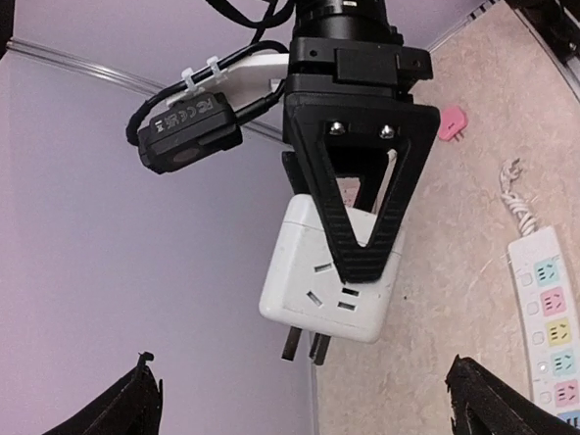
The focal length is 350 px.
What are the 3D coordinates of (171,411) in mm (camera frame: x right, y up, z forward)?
(-234, -382, 582)

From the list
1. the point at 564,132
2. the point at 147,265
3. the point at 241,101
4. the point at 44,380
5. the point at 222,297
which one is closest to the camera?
the point at 241,101

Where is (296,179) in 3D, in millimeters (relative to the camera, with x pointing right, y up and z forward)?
(3, 18, 164)

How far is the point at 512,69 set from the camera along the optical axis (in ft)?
1.620

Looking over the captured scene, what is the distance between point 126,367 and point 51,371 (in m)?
0.151

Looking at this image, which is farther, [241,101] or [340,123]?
[241,101]

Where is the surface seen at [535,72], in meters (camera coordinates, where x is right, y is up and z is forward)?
(0.420, 0.248, 0.453)

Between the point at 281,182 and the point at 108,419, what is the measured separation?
3.088 ft

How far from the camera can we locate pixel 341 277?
14.2 centimetres

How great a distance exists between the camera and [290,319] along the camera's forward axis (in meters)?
0.144

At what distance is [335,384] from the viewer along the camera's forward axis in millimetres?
695

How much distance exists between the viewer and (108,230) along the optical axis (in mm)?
658

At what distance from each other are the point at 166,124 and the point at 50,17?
0.814m

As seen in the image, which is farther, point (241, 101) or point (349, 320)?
point (241, 101)

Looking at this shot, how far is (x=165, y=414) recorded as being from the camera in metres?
0.571

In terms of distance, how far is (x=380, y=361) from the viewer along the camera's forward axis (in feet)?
2.012

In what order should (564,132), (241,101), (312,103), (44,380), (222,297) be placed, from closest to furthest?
(312,103), (241,101), (564,132), (44,380), (222,297)

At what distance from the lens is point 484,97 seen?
0.543 meters

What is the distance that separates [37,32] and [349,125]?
3.081 feet

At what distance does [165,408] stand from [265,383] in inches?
9.33

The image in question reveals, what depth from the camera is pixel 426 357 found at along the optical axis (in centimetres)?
53.1

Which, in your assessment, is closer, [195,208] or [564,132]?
[564,132]

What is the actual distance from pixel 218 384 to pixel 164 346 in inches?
5.54
